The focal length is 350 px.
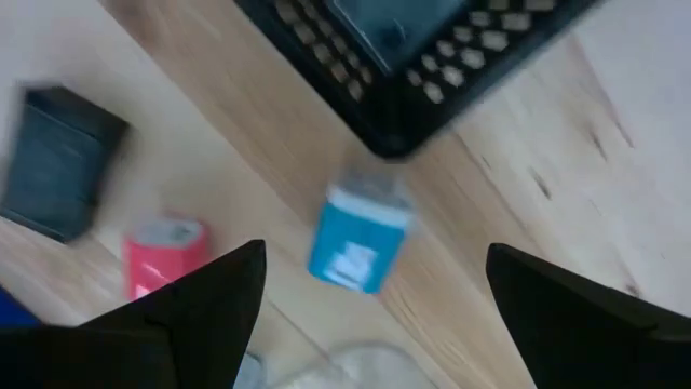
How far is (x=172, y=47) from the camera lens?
13.7 cm

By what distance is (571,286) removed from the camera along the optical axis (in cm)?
7.4

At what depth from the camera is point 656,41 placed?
0.13 m

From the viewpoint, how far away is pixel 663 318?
0.203 feet

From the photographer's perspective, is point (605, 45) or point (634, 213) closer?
point (605, 45)

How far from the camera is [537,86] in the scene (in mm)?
135

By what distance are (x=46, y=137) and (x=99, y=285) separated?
8.3cm

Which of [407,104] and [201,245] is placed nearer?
[407,104]

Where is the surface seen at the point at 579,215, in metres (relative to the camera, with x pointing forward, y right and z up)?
(0.152, 0.102, -0.009)

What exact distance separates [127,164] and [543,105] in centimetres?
17.7

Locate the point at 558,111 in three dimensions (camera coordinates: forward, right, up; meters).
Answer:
(0.138, 0.084, 0.033)

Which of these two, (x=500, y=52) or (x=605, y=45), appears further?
(x=605, y=45)

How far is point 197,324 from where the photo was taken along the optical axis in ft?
0.22

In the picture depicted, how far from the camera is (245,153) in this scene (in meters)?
0.15

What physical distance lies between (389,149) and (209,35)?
0.09m

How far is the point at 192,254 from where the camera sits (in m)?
0.15
